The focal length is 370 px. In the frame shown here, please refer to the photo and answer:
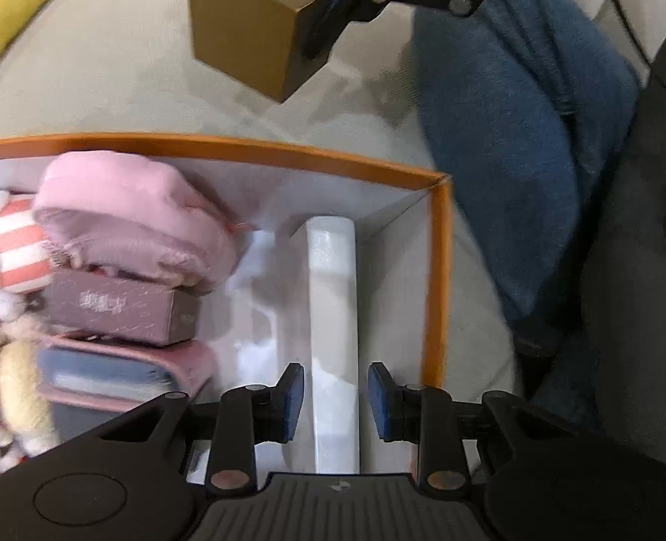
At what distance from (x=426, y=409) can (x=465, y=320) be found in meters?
0.201

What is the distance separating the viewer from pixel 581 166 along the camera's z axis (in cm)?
21.7

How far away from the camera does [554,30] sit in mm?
164

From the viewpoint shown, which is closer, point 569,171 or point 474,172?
point 569,171

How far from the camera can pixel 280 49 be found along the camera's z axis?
5.88 inches

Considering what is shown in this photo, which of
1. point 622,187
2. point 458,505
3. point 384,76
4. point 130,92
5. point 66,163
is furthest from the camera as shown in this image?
point 384,76

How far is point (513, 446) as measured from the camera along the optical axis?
6.4 centimetres

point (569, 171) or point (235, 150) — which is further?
point (569, 171)

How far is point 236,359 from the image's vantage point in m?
0.227

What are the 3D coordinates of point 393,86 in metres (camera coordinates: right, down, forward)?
(0.056, -0.173, 0.309)

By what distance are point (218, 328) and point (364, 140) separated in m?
0.190

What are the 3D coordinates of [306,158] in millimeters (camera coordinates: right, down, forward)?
(-11, -46, 144)

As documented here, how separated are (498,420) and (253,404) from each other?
67mm

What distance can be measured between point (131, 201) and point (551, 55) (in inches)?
10.08

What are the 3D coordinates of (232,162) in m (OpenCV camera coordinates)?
(-0.044, -0.048, 0.151)

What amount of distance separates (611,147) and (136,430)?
1.025 feet

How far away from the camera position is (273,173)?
160 millimetres

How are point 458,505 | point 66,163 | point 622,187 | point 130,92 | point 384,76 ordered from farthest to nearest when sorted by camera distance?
point 384,76 > point 130,92 > point 622,187 > point 66,163 > point 458,505

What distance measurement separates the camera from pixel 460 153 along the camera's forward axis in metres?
0.263

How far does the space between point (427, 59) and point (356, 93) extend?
0.077 meters

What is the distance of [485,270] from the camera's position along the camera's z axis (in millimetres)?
285

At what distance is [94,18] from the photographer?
0.946 feet

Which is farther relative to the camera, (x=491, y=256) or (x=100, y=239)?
(x=491, y=256)
